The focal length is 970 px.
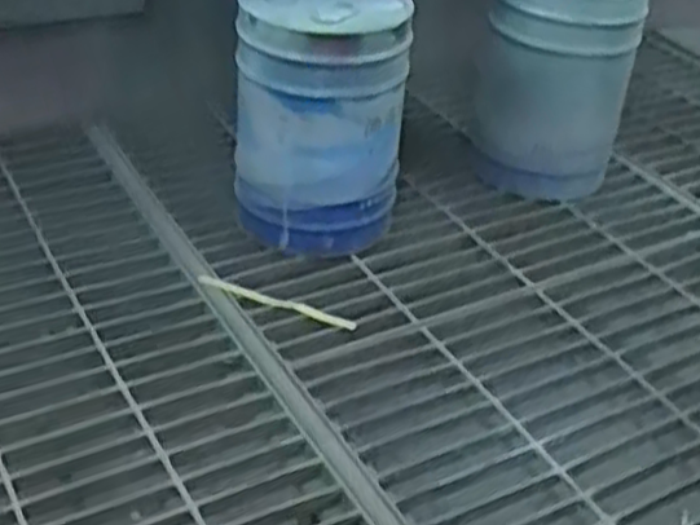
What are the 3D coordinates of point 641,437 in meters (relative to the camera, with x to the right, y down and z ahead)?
(0.388, 0.233, 1.291)

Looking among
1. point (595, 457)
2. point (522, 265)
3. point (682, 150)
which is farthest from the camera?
point (682, 150)

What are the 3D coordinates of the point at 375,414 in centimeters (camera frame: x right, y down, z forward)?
(3.4, 20.1, 127.9)

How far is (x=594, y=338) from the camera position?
1441 mm

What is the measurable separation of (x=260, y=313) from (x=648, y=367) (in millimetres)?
569

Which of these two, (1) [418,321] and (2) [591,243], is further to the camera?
(2) [591,243]

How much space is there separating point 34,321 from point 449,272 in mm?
623

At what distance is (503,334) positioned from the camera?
4.731 ft

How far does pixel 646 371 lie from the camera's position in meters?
1.402

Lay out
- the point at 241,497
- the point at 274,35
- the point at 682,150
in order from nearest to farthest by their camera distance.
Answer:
the point at 241,497 → the point at 274,35 → the point at 682,150

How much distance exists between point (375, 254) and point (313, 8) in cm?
39.6

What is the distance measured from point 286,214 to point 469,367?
390 mm

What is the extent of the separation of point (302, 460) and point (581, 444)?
1.216ft

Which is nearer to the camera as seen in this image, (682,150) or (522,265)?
(522,265)

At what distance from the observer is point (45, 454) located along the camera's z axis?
117.2 cm

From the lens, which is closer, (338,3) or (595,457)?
(595,457)

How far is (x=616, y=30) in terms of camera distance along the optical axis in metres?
1.551

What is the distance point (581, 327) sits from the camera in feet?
4.759

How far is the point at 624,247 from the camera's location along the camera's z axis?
1627 mm

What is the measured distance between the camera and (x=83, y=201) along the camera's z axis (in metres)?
1.629

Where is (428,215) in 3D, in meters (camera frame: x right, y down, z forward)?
(0.132, -0.079, 1.621)

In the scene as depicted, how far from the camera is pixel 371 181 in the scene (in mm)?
1512

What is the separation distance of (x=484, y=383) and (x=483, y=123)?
0.495 meters
